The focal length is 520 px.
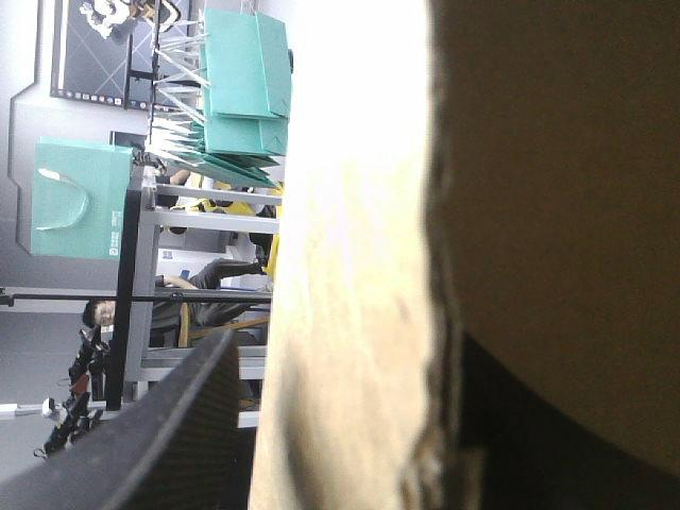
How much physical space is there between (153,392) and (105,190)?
2105 millimetres

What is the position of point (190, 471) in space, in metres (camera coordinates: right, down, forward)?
(-0.023, 0.039, 0.085)

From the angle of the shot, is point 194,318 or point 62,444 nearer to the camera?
point 62,444

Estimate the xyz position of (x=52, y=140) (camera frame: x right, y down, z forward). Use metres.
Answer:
(-1.023, -0.319, 1.918)

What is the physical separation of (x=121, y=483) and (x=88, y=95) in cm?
557.6

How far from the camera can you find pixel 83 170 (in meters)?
1.964

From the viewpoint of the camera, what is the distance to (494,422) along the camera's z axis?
3.27 inches

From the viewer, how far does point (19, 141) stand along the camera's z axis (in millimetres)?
4953

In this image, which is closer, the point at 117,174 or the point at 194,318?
the point at 117,174

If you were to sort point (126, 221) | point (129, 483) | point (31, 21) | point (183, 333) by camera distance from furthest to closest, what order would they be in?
point (31, 21) > point (183, 333) > point (126, 221) > point (129, 483)

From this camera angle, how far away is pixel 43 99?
4.926 metres

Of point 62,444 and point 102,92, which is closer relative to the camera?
point 62,444

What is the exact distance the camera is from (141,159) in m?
2.231

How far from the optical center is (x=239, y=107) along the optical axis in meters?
1.899

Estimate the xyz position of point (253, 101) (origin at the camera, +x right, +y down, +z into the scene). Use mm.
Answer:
(-301, -467, 1923)

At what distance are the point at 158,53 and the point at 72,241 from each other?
78.5cm

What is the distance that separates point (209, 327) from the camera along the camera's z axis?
356.6cm

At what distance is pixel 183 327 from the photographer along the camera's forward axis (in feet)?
11.433

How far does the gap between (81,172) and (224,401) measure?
6.856 ft

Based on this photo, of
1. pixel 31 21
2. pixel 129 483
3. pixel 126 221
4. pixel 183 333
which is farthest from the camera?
pixel 31 21

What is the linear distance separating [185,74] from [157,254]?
67.3 centimetres

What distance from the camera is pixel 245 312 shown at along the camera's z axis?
3.753 m

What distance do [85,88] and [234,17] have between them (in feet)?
11.767
